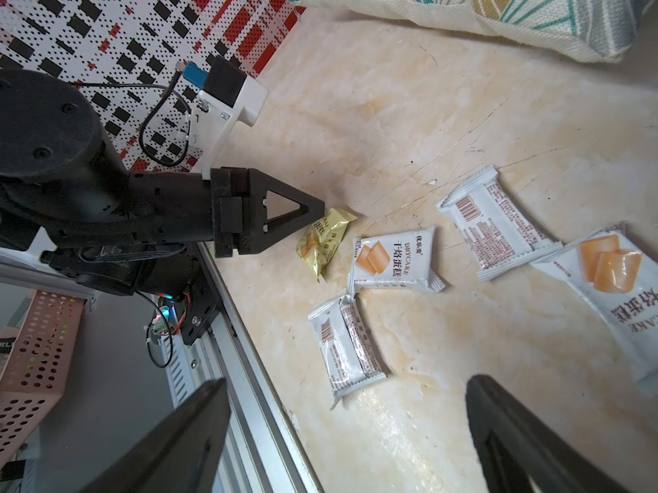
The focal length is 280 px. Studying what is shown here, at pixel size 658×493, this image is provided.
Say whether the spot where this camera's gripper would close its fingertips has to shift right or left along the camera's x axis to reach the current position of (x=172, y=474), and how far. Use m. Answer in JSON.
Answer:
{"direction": "left", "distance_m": 0.044}

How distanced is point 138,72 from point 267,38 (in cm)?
27.0

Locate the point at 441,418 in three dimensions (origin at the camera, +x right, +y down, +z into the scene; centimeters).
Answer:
(7.9, 11.3, 19.2)

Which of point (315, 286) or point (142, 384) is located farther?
point (142, 384)

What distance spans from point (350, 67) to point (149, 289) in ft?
1.329

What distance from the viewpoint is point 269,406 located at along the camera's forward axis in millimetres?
278

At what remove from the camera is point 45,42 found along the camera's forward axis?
1.516 ft

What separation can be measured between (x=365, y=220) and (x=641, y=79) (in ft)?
0.769

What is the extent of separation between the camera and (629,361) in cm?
13.8

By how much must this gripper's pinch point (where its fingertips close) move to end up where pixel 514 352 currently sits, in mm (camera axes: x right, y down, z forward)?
(119, 17, 84)

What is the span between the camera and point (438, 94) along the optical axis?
0.963 ft

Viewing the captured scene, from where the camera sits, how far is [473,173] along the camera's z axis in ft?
0.786

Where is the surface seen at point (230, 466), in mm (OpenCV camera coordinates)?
(-95, 200, 277)

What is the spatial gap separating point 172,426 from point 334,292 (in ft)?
0.698

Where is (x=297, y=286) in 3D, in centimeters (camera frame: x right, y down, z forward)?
(-3.5, 4.1, 31.4)

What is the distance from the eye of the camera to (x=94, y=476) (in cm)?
40.1

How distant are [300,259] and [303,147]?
0.168 m

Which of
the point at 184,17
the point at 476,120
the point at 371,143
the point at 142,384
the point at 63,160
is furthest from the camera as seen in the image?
the point at 184,17

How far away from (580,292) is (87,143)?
28.7 centimetres

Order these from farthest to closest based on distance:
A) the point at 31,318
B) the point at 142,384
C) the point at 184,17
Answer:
the point at 31,318, the point at 184,17, the point at 142,384

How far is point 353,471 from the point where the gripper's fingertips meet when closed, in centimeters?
16.3

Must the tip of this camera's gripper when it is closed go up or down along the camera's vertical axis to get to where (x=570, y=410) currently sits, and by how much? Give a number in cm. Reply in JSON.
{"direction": "down", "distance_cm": 4.1}

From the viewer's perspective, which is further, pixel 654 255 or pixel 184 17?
pixel 184 17

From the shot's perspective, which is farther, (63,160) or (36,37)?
(36,37)

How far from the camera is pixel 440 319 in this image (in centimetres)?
21.4

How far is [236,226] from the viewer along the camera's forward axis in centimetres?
22.8

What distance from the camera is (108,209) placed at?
20.1cm
